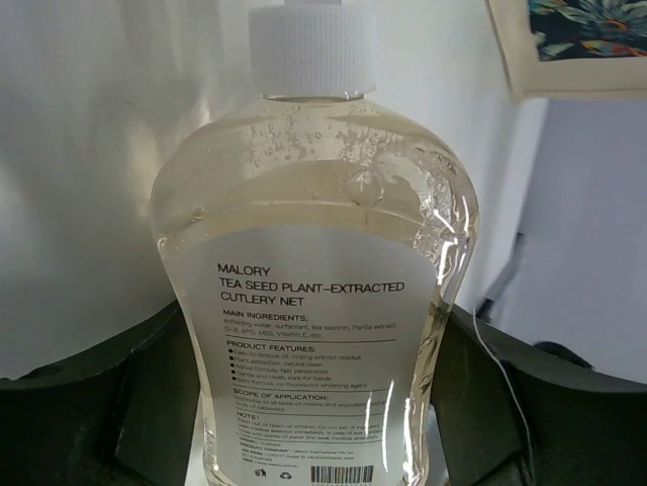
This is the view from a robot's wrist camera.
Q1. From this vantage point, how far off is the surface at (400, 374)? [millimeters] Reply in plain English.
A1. The surface at (400, 374) sits about 103 millimetres away.

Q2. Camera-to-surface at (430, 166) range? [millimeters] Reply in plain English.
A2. The camera is 94 millimetres from the surface at (430, 166).

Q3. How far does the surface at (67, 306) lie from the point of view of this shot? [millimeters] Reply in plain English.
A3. Around 111 millimetres.

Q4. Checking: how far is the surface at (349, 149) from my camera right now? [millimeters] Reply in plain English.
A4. That's 91 millimetres.

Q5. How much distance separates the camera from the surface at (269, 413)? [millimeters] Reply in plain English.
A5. Estimated at 102 millimetres.

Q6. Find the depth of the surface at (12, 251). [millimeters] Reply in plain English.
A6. About 96 millimetres from the camera.

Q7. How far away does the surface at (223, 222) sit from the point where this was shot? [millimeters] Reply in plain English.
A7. 92 millimetres, roughly.

